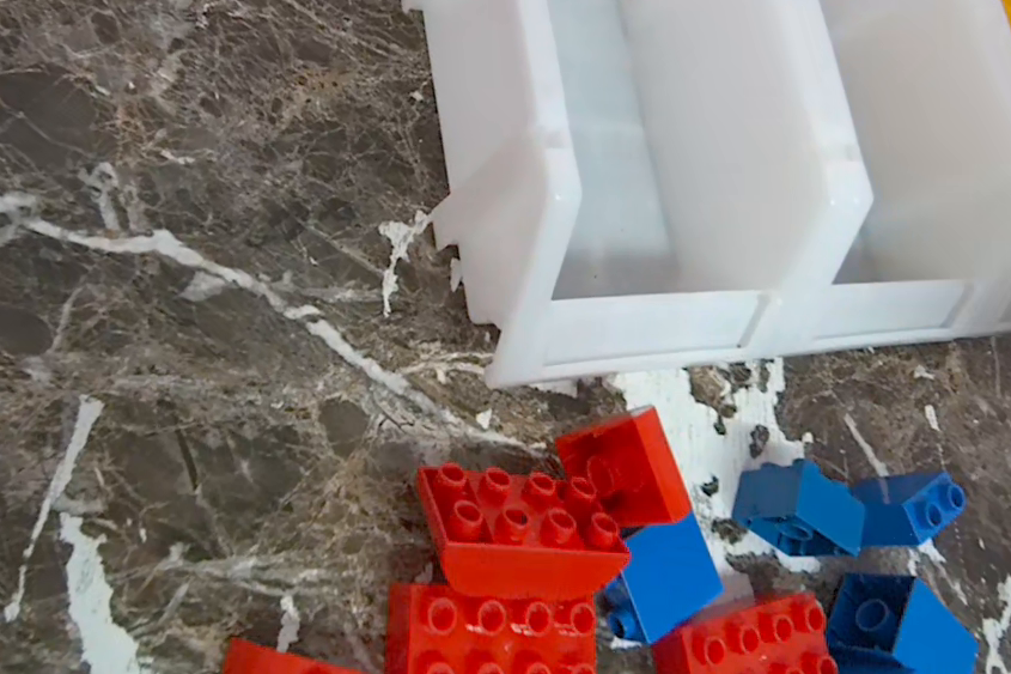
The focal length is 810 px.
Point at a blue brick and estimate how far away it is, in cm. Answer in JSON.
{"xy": [911, 505], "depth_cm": 30.3}
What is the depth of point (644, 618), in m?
0.266
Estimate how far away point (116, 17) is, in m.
0.263
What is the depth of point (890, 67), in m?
0.378
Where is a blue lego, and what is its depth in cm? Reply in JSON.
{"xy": [671, 581], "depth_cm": 27.6}
